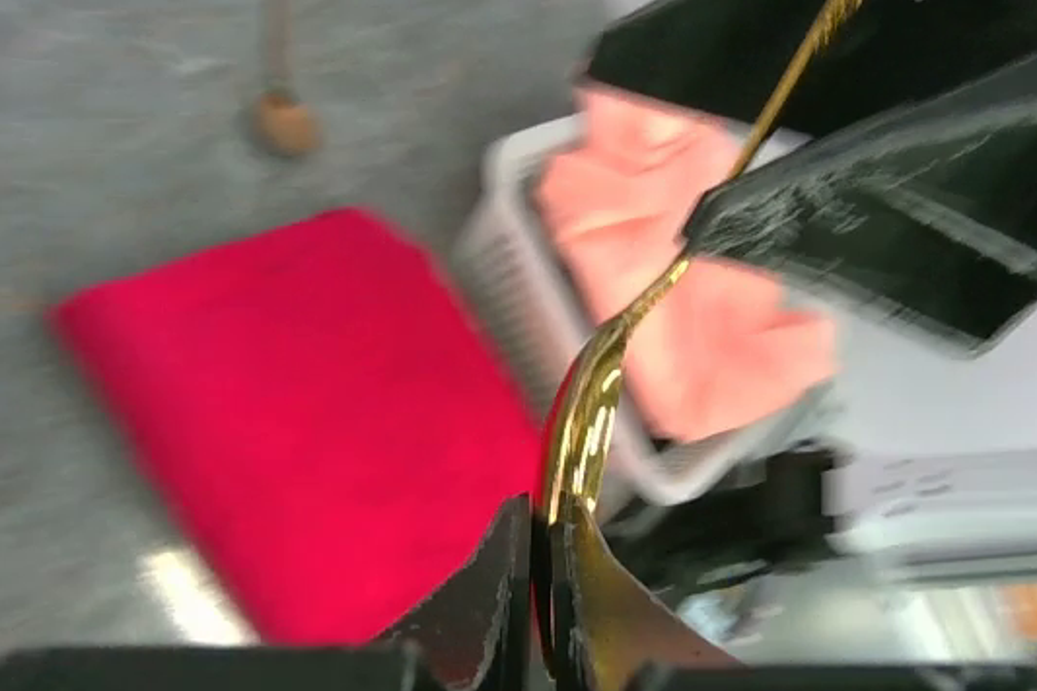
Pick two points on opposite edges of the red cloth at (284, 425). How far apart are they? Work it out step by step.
Real span ≈ 21.1 cm
Opposite edges: (168, 502), (459, 311)
Span in the image = √((459 − 168)² + (502 − 311)²) = 348 px
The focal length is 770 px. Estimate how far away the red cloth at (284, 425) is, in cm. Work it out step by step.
Distance from the camera = focal length × real span / span in the image = 770 × 21.1 / 348 = 46.7 cm
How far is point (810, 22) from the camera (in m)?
0.199
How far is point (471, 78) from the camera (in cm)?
61.8
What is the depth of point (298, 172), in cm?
49.3
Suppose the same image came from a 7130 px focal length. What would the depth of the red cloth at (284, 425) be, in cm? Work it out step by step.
Distance from the camera = focal length × real span / span in the image = 7130 × 21.1 / 348 = 432.3 cm
